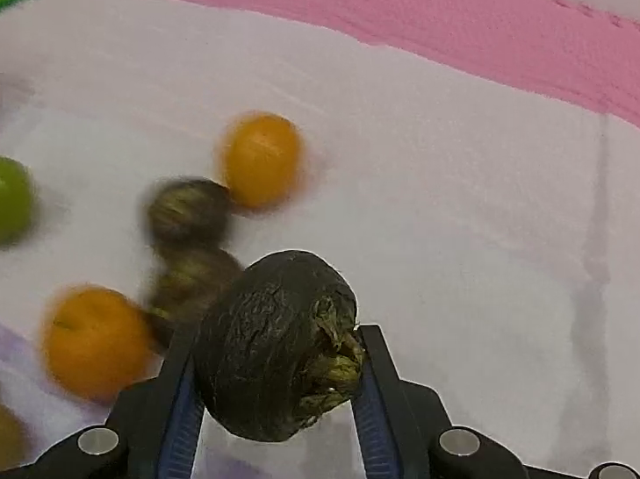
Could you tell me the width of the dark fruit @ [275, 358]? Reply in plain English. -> From the image, the width of the dark fruit @ [275, 358] is estimated at 36 mm.
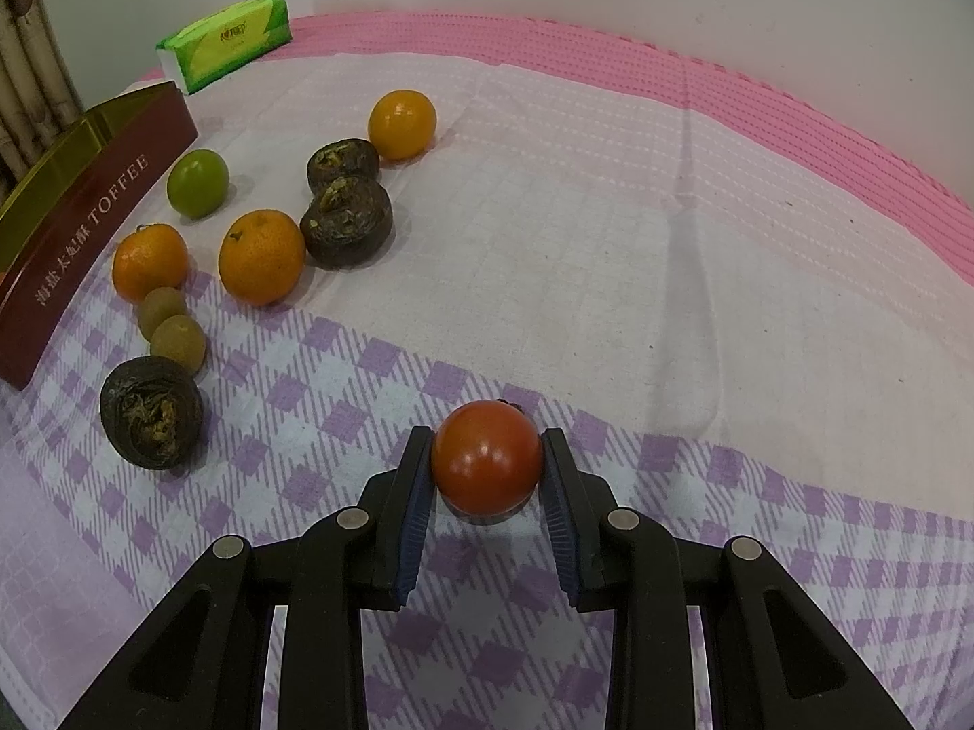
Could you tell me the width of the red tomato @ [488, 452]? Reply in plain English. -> From the image, the width of the red tomato @ [488, 452] is estimated at 29 mm.
